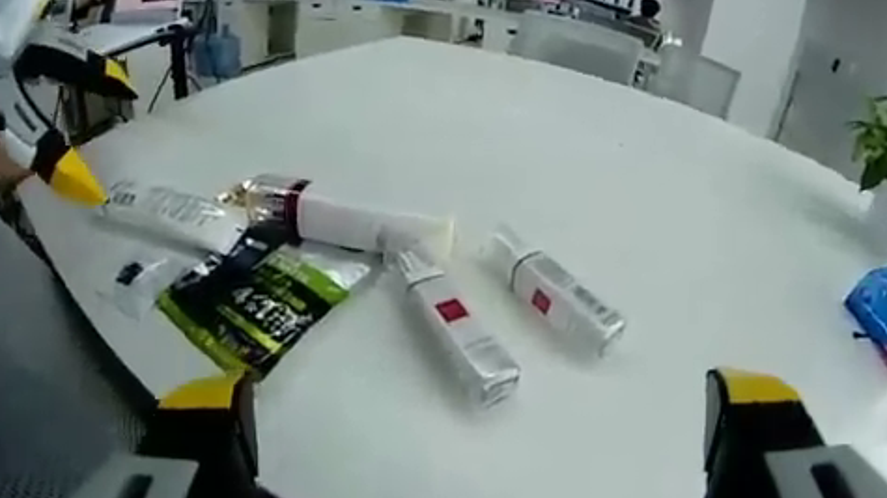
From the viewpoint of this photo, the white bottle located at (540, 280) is 25.3 cm away.
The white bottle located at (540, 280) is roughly 3.4 cm across.
